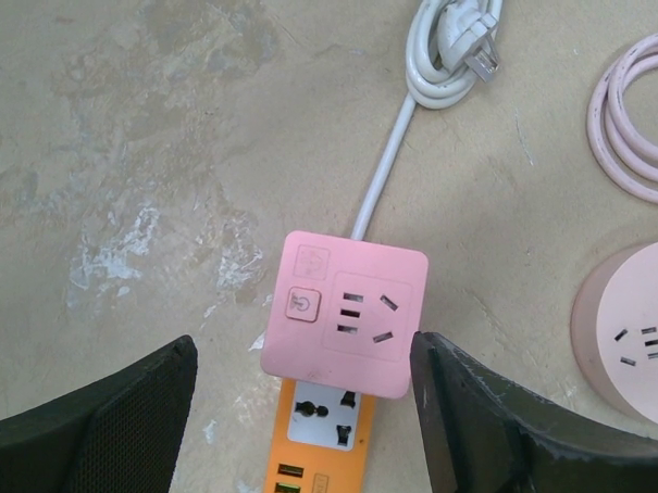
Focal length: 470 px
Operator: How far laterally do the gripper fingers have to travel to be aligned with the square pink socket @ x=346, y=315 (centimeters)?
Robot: Right 1.2 centimeters.
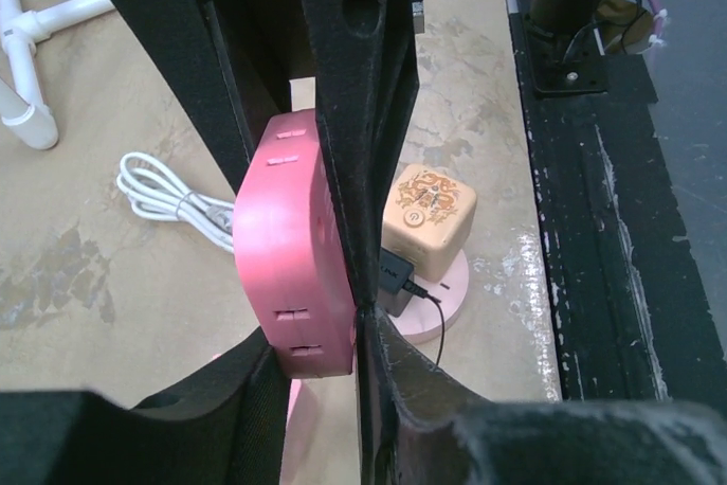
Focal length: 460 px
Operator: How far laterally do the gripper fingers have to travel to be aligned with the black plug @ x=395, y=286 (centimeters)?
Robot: Right 3.5 centimeters.
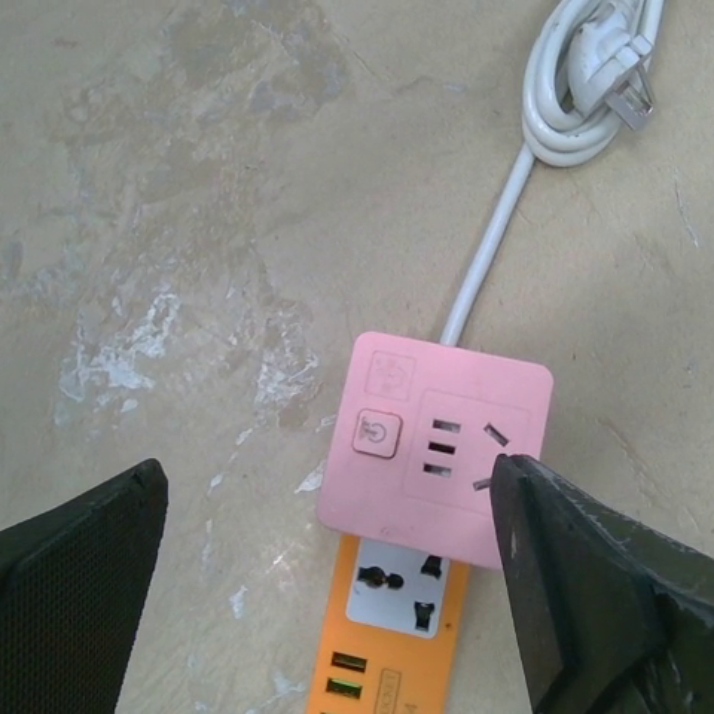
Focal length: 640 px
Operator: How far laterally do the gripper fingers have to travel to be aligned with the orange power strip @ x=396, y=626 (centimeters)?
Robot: Right 1.7 centimeters.
